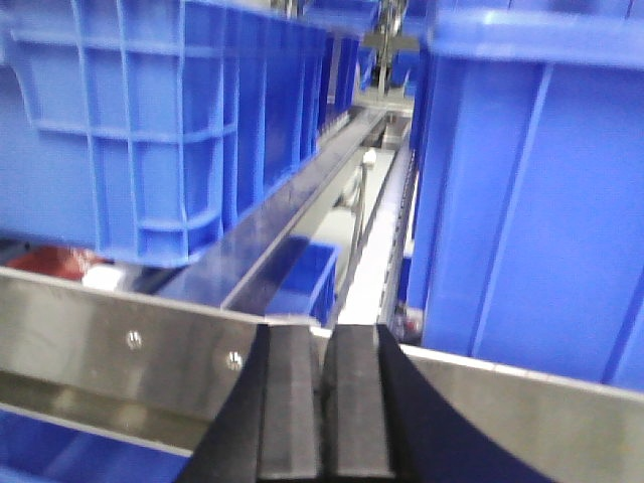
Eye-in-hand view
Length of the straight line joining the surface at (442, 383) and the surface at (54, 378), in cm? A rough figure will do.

About 21 cm

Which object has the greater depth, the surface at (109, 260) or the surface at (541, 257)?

The surface at (109, 260)

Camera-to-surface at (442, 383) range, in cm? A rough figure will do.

About 23 cm

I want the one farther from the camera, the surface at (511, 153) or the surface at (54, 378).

The surface at (54, 378)

